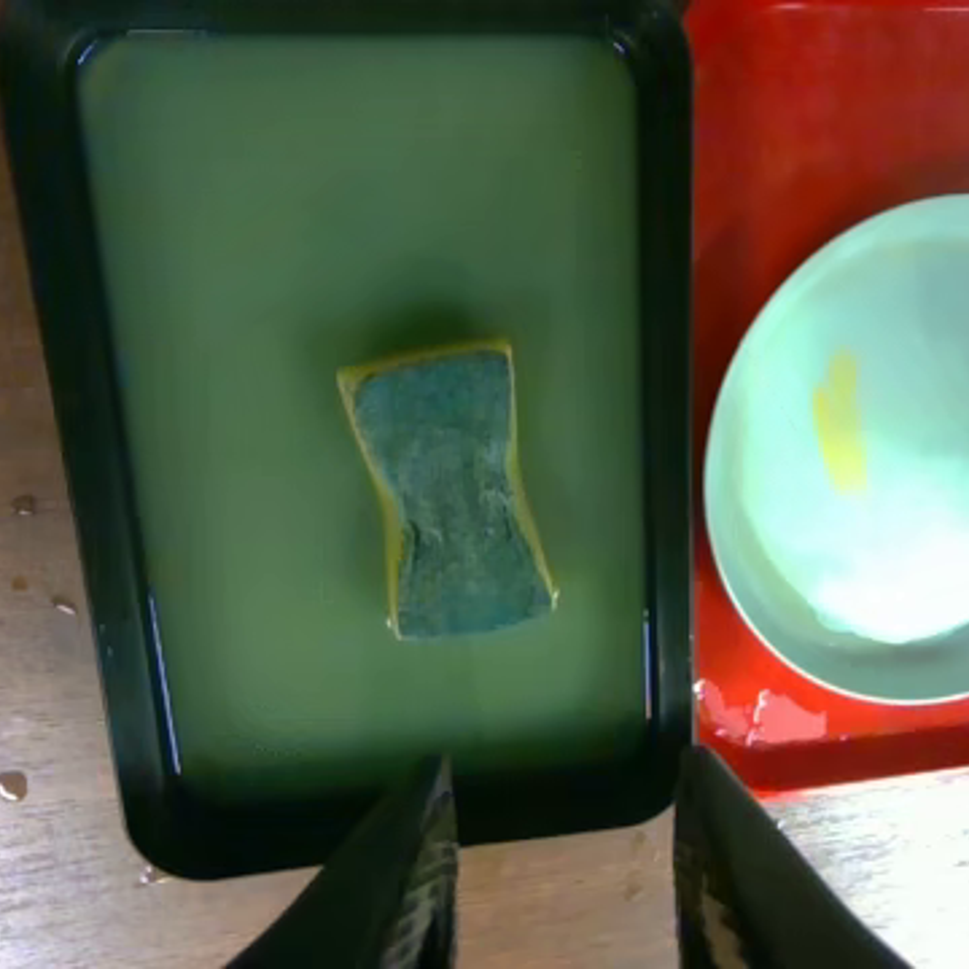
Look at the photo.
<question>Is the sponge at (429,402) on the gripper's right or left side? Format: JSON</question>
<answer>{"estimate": "left"}</answer>
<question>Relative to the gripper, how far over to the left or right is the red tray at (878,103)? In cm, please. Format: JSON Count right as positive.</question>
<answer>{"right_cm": 10.5}</answer>
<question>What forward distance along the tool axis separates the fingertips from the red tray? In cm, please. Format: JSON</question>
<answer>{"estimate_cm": 25.9}</answer>
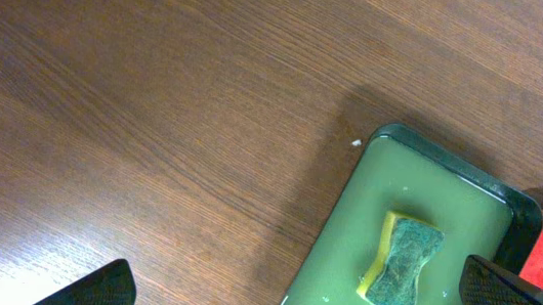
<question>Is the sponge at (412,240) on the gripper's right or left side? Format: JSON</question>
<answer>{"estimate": "right"}</answer>
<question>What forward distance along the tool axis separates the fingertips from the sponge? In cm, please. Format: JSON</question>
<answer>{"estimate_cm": 18.6}</answer>
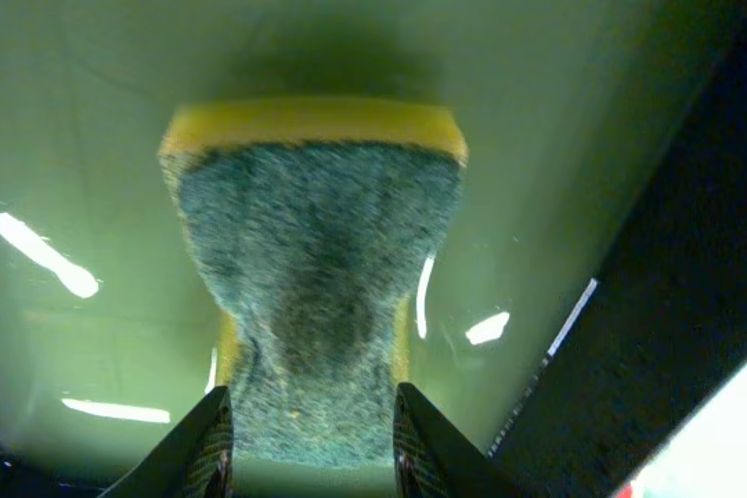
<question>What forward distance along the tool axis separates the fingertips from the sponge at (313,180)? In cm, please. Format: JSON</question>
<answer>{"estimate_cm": 0.7}</answer>
